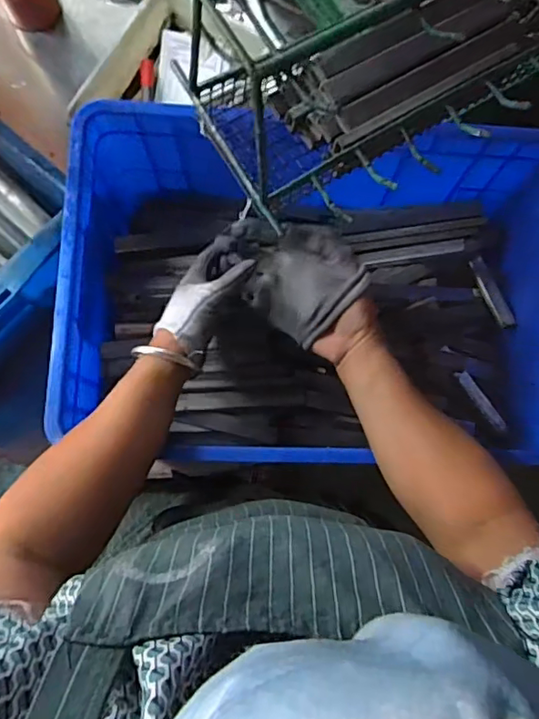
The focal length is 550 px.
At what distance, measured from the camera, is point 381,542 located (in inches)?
13.19

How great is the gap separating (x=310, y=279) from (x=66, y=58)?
1.773 feet

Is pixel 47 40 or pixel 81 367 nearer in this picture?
pixel 81 367

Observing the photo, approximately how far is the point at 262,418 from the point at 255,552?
299 millimetres

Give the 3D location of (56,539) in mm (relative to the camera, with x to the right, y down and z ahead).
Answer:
(-155, 132, 413)

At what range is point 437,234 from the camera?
2.165ft

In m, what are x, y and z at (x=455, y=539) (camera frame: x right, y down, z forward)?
(0.146, 0.140, 0.422)

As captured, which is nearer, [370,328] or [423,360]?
[370,328]

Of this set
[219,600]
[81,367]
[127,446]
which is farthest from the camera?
[81,367]

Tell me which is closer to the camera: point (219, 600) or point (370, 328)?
point (219, 600)

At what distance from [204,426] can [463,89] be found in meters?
0.401

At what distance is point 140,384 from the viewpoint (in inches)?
19.07

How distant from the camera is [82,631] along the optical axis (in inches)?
10.17

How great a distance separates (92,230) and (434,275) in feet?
1.329

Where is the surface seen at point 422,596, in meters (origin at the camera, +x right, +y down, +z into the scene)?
(0.081, 0.126, 0.287)

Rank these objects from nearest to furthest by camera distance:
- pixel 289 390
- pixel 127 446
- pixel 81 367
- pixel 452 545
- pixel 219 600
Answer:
pixel 219 600, pixel 452 545, pixel 127 446, pixel 81 367, pixel 289 390

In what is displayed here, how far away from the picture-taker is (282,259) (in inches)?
21.67

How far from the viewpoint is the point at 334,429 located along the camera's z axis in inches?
24.61

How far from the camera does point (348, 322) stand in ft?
1.682

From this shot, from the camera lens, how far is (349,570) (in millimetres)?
303

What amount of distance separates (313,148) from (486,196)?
316 millimetres

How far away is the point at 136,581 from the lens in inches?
11.82

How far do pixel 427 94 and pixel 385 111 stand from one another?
3.8cm
